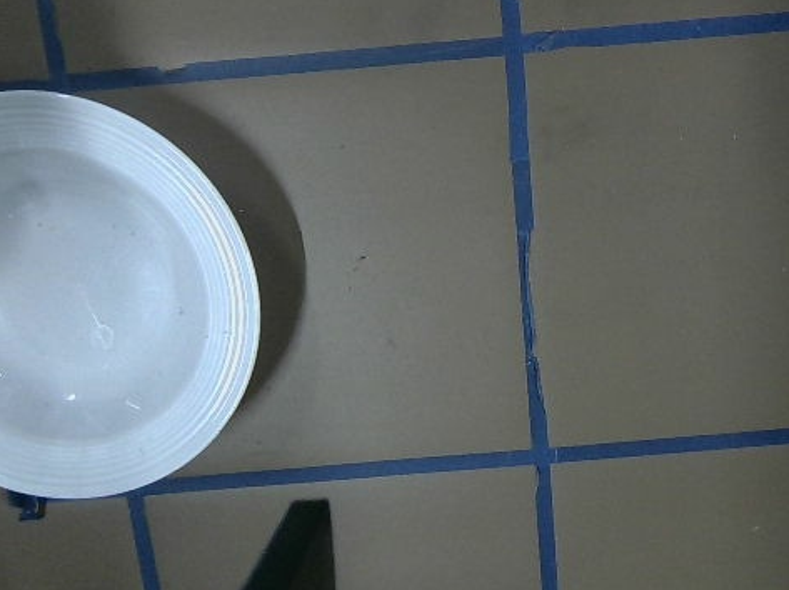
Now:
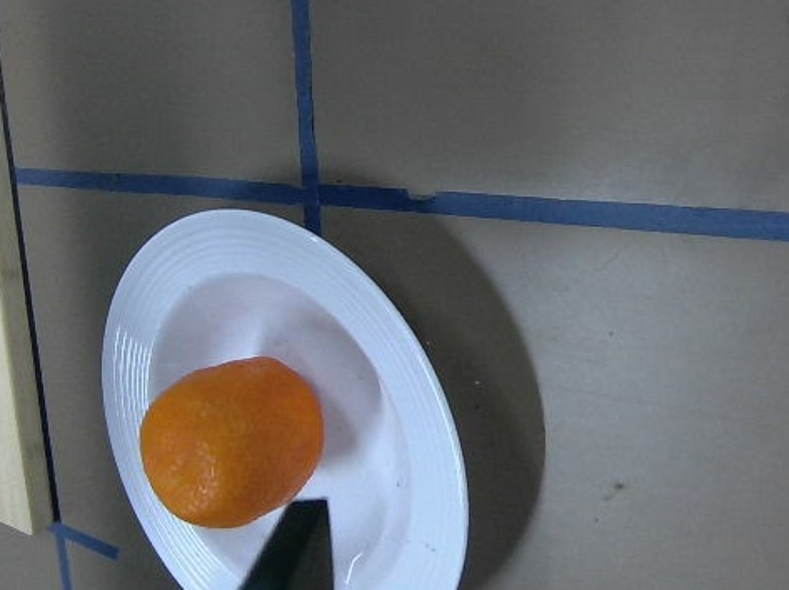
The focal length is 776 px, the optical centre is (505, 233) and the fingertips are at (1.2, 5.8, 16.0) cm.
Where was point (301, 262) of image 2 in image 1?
[78, 126]
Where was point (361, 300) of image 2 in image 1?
[139, 145]
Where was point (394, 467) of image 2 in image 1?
[174, 299]
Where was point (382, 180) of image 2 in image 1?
[133, 62]
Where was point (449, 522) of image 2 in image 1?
[243, 308]
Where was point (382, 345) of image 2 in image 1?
[166, 181]
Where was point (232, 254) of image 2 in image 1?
[2, 133]
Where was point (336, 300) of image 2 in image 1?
[117, 152]
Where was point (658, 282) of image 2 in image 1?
[368, 104]
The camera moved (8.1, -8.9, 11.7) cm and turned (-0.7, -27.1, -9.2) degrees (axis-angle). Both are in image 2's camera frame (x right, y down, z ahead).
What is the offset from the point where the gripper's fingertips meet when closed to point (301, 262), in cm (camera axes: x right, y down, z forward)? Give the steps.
In image 1: (78, 126)
Lens distortion: small
Without the rotation = (78, 126) rotated by (0.7, 27.1, 9.2) degrees = (500, 98)
Parallax in x = 500 - 301 = 199 px
Pixels from centre = 500 - 505 = -5 px
Depth = (focal length × move right - pixels from centre × move ahead) / parallax = (776 × 8.1 - (-5) × 11.7) / 199 = (6285.6 - (-58.5)) / 199 = 6344.1 / 199 = 31.9 cm
Right of the camera = (x - centre x) × depth / focal length = (301 - 505) × 31.9 / 776 = -8.4 cm
Down from the camera = (y - centre y) × depth / focal length = (262 - 233) × 31.9 / 776 = 1.2 cm
Offset = (right, down, depth) - fingertips = (-8.4, 1.2, 31.9) - (1.2, 5.8, 16.0) = (-9.6, -4.6, 15.9) cm
Between the fingers? no
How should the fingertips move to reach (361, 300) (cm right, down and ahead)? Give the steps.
In image 1: (139, 145)
Lens distortion: small
Without the rotation = (139, 145) rotated by (0.7, 27.1, 9.2) degrees = (546, 120)
Parallax in x = 546 - 361 = 185 px
Pixels from centre = 546 - 505 = 41 px
Depth = (focal length × move right - pixels from centre × move ahead) / parallax = (776 × 8.1 - 41 × 11.7) / 185 = (6285.6 - 479.7) / 185 = 5805.9 / 185 = 31.4 cm
Right of the camera = (x - centre x) × depth / focal length = (361 - 505) × 31.4 / 776 = -5.8 cm
Down from the camera = (y - centre y) × depth / focal length = (300 - 233) × 31.4 / 776 = 2.7 cm
Offset = (right, down, depth) - fingertips = (-5.8, 2.7, 31.4) - (1.2, 5.8, 16.0) = (-7.0, -3.1, 15.4) cm
Between the fingers? no
